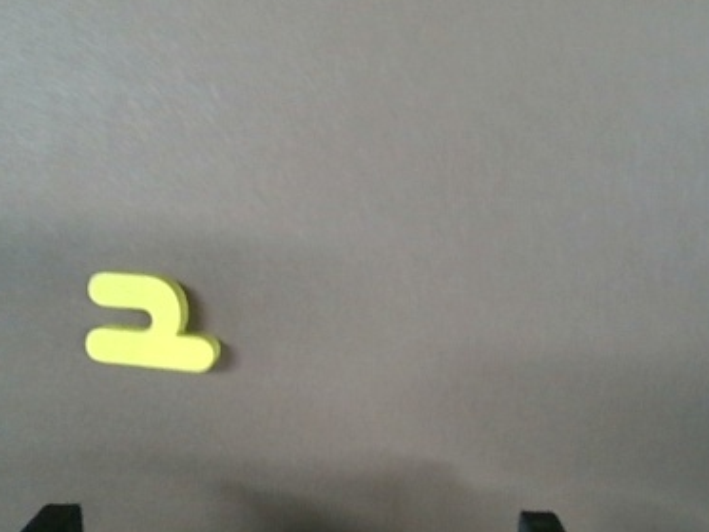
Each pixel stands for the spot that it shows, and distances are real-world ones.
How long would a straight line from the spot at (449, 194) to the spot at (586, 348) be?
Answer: Roughly 5.1cm
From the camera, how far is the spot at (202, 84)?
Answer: Roughly 18.8cm
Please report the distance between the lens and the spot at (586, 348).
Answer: Roughly 18.1cm
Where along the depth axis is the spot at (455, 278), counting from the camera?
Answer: Roughly 18.4cm
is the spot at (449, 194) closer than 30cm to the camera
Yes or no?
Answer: Yes
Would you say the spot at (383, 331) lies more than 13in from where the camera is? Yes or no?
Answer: No
